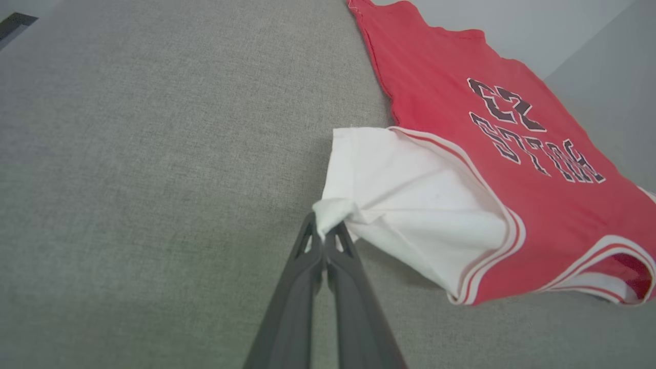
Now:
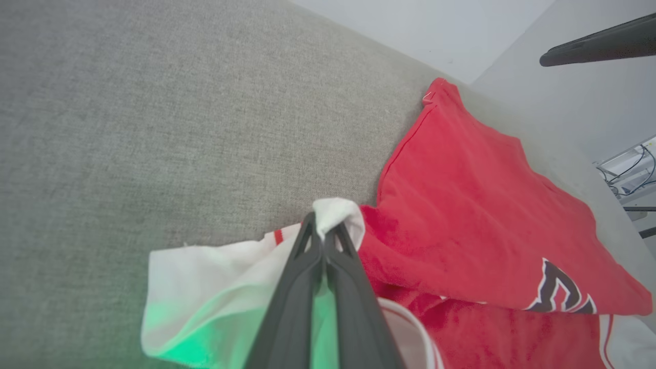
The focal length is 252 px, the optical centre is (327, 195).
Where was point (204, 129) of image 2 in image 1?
[368, 101]
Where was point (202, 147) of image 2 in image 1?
[369, 111]
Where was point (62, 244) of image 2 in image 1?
[318, 151]
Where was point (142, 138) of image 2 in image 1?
[340, 104]
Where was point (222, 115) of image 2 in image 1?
[376, 93]
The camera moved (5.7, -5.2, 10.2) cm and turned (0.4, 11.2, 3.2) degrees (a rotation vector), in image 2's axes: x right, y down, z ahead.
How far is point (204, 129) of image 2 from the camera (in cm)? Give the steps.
Same point in image 1: (368, 101)
Lens distortion: small
Corrected for the turn = (368, 101) rotated by (-0.4, -11.2, -3.2) degrees = (313, 103)
Parallax in x = 313 - 204 = 109 px
Pixels from centre = 313 - 327 = -14 px
Depth = (focal length × move right - pixels from centre × move ahead) / parallax = (252 × 5.7 - (-14) × 10.2) / 109 = (1436.4 - (-142.8)) / 109 = 1579.2 / 109 = 14.5 cm
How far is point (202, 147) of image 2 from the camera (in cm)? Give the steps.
Same point in image 1: (369, 111)
Lens distortion: small
Corrected for the turn = (369, 111) rotated by (-0.4, -11.2, -3.2) degrees = (315, 113)
Parallax in x = 315 - 202 = 113 px
Pixels from centre = 315 - 327 = -12 px
Depth = (focal length × move right - pixels from centre × move ahead) / parallax = (252 × 5.7 - (-12) × 10.2) / 113 = (1436.4 - (-122.4)) / 113 = 1558.8 / 113 = 13.8 cm
